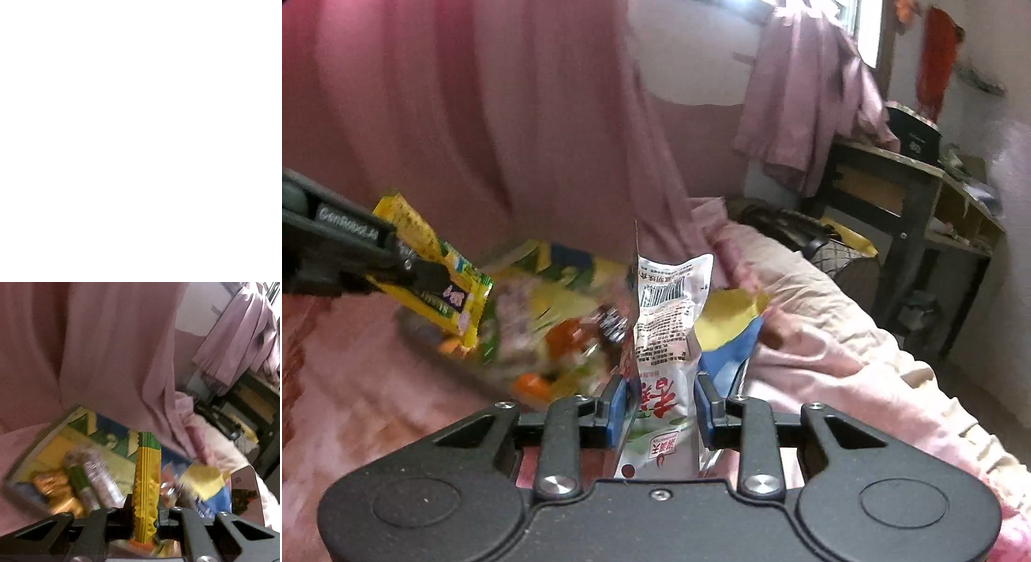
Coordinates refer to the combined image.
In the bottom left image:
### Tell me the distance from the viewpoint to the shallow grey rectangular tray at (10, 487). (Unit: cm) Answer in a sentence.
It's roughly 21.4 cm from the lens.

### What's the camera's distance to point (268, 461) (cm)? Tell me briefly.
Somewhere near 168.1 cm.

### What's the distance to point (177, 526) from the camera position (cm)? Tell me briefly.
9.2 cm.

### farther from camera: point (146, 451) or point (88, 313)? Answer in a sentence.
Point (88, 313) is further away.

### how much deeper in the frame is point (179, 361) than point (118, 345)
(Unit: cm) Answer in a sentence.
Point (179, 361) sits 24.6 cm further back.

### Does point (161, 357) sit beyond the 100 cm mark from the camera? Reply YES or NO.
NO

